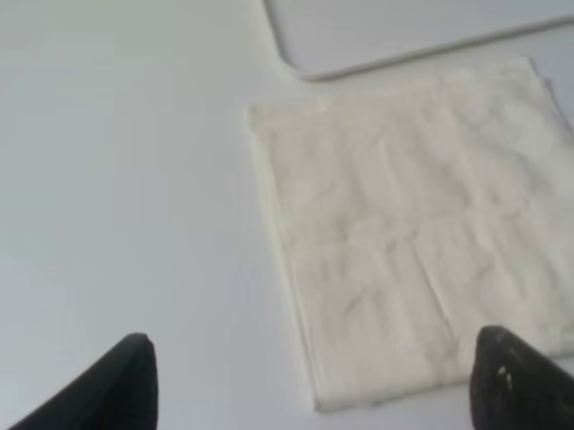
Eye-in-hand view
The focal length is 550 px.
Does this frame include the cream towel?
Yes
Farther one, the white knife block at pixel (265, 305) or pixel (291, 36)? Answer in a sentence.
I can't find the white knife block in this picture.
